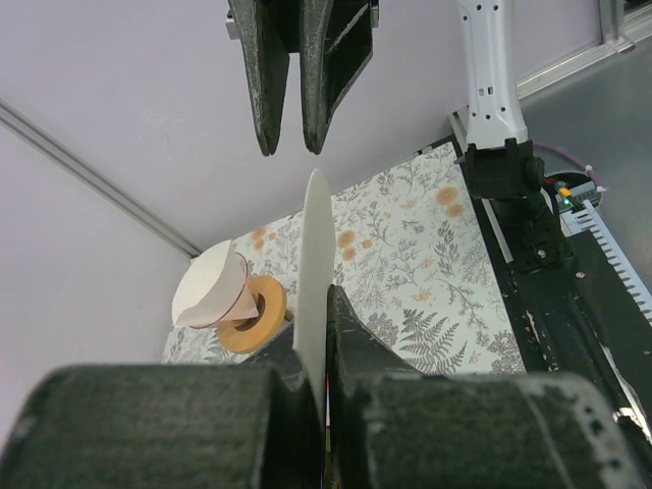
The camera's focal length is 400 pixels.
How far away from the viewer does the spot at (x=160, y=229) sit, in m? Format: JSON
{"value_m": 1.003}
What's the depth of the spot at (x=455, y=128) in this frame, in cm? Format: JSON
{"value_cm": 77.7}
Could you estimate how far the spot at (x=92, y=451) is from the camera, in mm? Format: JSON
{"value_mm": 29}
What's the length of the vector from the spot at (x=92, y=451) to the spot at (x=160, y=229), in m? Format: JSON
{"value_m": 1.059}
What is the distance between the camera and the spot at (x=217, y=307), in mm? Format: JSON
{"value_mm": 496}
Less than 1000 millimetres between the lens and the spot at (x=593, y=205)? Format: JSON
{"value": true}
